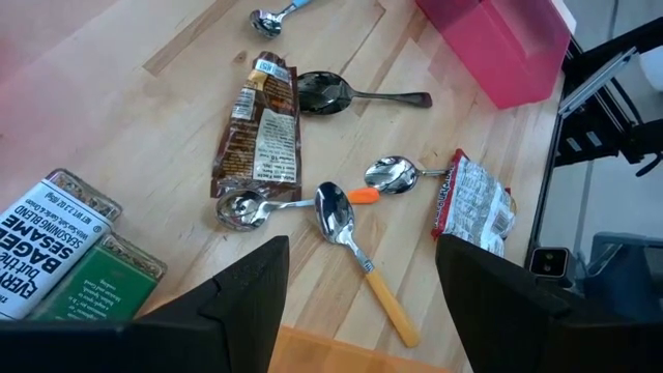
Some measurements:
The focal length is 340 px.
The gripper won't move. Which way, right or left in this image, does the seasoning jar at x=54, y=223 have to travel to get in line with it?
right
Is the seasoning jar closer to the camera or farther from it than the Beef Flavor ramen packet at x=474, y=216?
closer
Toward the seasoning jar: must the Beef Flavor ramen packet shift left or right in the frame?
left
